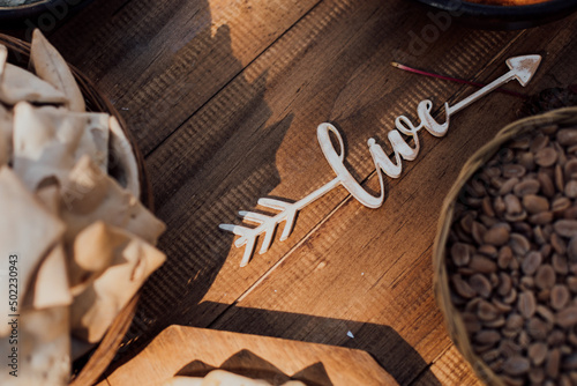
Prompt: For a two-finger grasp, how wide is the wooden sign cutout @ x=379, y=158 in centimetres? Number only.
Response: 7.5

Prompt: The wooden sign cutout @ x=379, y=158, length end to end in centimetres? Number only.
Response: 28.7

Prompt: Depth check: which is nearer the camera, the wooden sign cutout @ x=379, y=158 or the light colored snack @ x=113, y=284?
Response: light colored snack

